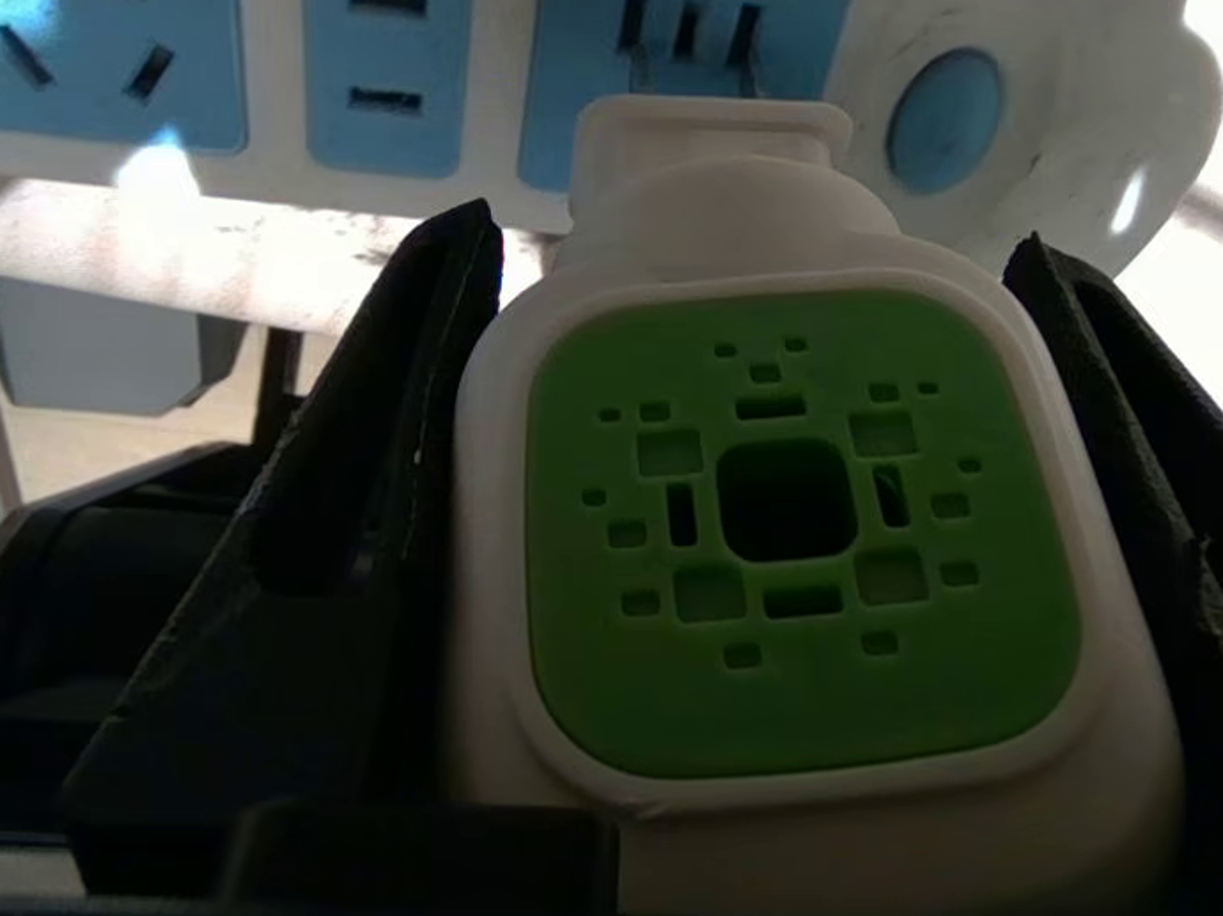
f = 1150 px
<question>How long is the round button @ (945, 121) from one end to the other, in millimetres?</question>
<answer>The span of the round button @ (945, 121) along its longest direction is 19 mm.</answer>
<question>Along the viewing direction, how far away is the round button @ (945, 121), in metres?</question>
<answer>From the viewpoint of this photo, the round button @ (945, 121) is 0.142 m away.</answer>
